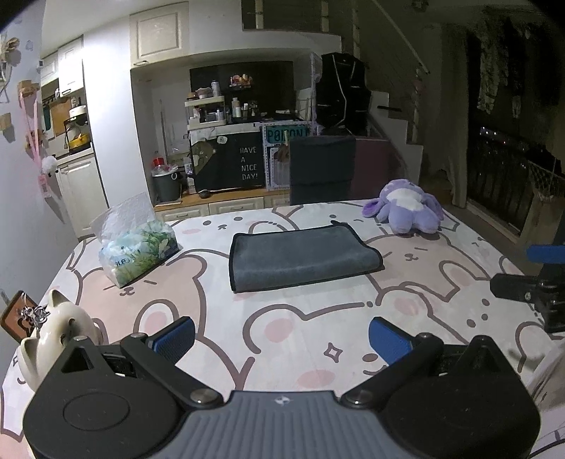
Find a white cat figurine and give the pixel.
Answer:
[53, 328]

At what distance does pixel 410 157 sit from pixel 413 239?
211.1 cm

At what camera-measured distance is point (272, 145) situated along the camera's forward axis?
2020 millimetres

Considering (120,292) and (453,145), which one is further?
(453,145)

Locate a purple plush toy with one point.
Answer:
(406, 208)

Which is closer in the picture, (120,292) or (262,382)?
(262,382)

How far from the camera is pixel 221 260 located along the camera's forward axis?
55.5cm

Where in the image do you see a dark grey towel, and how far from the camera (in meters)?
[300, 256], 0.540 meters

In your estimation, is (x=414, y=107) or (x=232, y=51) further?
(x=414, y=107)

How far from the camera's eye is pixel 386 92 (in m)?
1.864

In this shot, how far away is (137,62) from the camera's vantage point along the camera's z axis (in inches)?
53.31

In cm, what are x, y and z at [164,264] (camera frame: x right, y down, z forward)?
(-25.8, 1.4, 54.8)

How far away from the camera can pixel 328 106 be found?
6.012 ft

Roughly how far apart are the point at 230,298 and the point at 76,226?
8.150ft

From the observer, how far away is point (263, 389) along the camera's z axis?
31.3cm

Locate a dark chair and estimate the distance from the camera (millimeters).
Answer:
(321, 170), 1332 millimeters

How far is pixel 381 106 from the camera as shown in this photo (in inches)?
74.74

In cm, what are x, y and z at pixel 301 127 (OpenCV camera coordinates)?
(16.5, -107.2, 198.6)

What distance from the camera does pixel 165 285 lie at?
49.0 cm

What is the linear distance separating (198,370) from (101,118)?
2.198 m

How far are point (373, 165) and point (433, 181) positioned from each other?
1.220 metres

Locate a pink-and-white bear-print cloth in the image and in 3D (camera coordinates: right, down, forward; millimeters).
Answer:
[318, 332], at (57, 114, 391)
